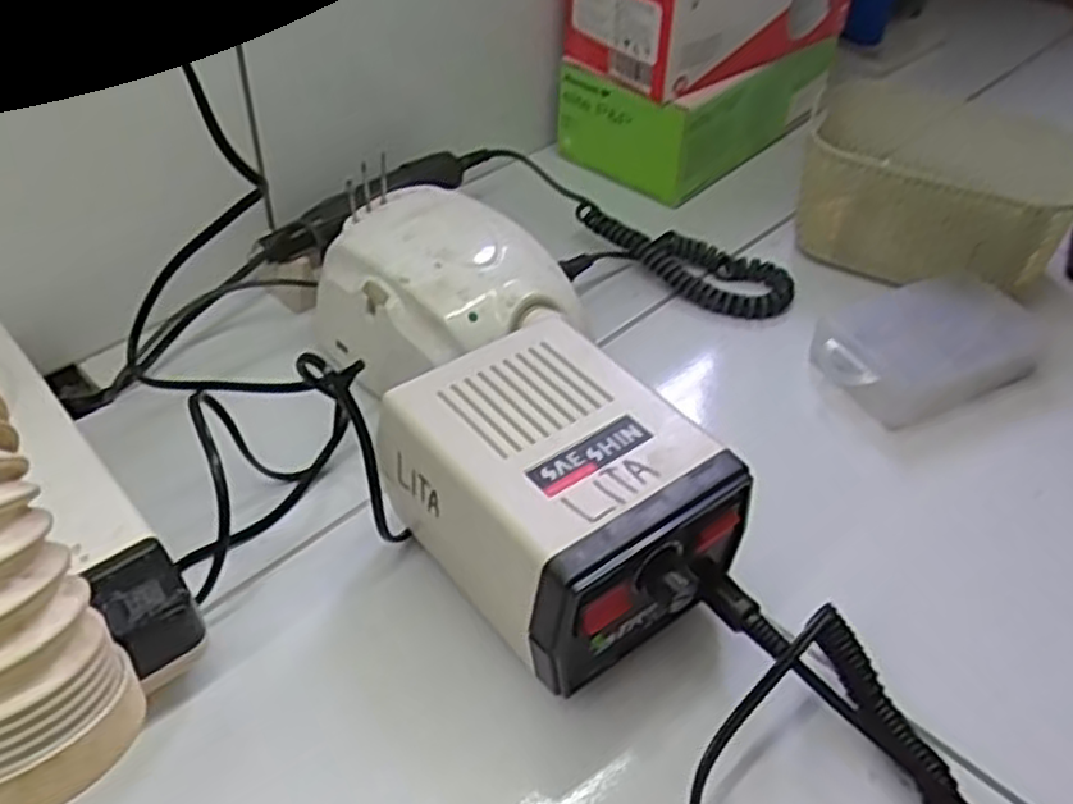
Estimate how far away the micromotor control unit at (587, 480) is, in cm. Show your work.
Edge pixels: (446, 363), (674, 621)
True size ≈ 14.6 cm
Size in the image = √((674 − 446)² + (621 − 363)²) = 344 px
Focal length ≈ 920 px
Depth = focal length × true size ÷ size in the image = 920 × 14.6 ÷ 344 = 39.0 cm
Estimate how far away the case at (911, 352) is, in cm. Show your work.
Edge pixels: (832, 383), (1023, 308)
True size ≈ 12.0 cm
Size in the image = √((1023 − 832)² + (383 − 308)²) = 205 px
Depth = focal length × true size ÷ size in the image = 920 × 12.0 ÷ 205 = 53.9 cm
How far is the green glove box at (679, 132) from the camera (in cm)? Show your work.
Edge pixels: (556, 122), (820, 101)
True size ≈ 20.9 cm
Size in the image = √((820 − 556)² + (122 − 101)²) = 265 px
Depth = focal length × true size ÷ size in the image = 920 × 20.9 ÷ 265 = 72.6 cm
